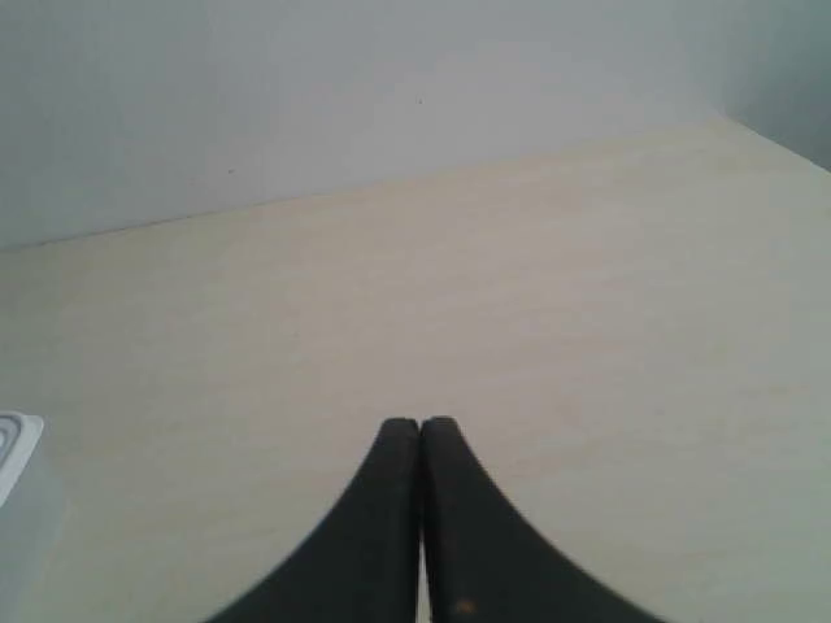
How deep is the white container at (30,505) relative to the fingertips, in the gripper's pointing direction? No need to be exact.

19 cm

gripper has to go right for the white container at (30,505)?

Nope

